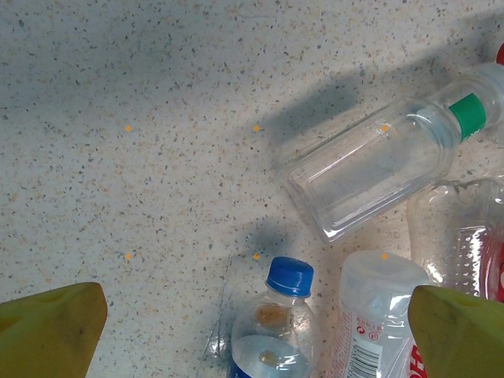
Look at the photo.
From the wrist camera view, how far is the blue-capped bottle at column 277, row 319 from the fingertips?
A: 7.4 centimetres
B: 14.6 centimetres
B

